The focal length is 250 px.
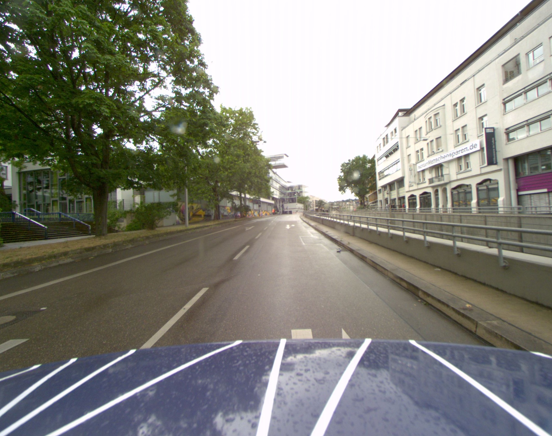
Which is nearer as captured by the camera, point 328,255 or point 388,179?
point 328,255

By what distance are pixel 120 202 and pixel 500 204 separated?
142ft

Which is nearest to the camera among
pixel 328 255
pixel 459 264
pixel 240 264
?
pixel 459 264

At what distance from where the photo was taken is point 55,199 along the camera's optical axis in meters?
35.2

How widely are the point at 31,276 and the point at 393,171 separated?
54392 mm

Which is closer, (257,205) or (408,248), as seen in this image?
(408,248)

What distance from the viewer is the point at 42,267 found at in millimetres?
8296

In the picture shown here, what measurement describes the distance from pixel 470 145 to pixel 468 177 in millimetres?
3827

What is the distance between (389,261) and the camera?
6693 mm

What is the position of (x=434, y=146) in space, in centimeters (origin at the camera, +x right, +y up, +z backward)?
(2287, 1021, -3510)

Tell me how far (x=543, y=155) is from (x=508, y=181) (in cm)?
405

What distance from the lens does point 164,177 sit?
64.4 ft

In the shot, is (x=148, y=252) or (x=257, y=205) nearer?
(x=148, y=252)

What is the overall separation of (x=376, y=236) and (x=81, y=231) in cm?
2598

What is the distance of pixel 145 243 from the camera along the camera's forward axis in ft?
44.7

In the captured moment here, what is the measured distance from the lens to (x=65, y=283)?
266 inches

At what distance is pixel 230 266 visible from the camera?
7856mm

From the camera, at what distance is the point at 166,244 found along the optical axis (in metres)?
14.3

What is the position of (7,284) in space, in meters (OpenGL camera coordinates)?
(-7.02, -1.75, -6.86)

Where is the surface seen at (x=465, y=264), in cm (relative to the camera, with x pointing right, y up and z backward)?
(335, -82, -432)

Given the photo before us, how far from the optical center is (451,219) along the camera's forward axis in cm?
1657

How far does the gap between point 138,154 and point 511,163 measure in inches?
1334

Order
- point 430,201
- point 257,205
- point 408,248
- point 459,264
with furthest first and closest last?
point 257,205 → point 430,201 → point 408,248 → point 459,264
